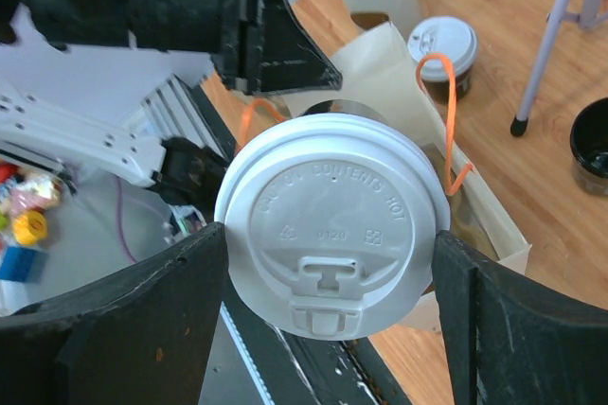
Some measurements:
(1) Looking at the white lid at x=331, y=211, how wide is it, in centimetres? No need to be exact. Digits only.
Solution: 8
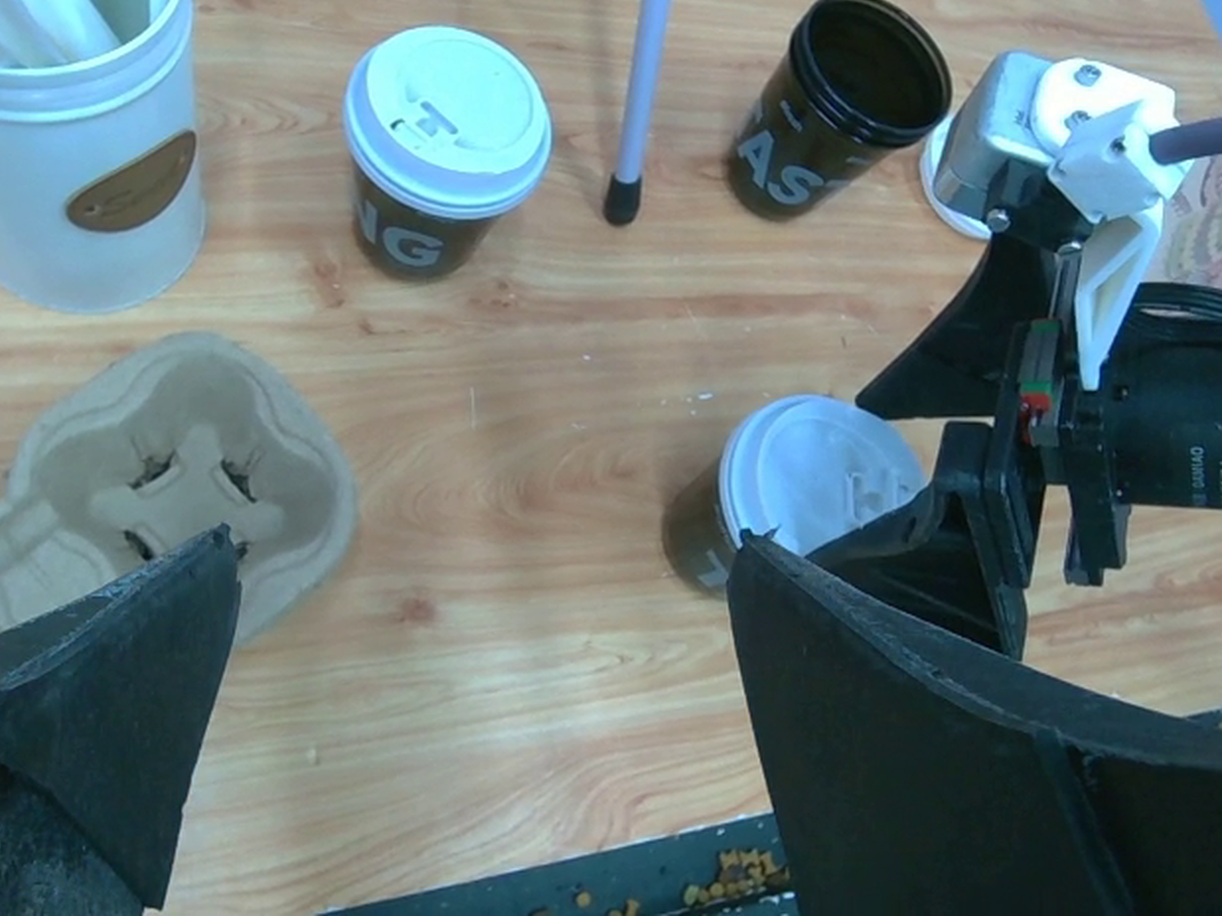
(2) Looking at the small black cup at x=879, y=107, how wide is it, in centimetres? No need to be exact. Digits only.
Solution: 7
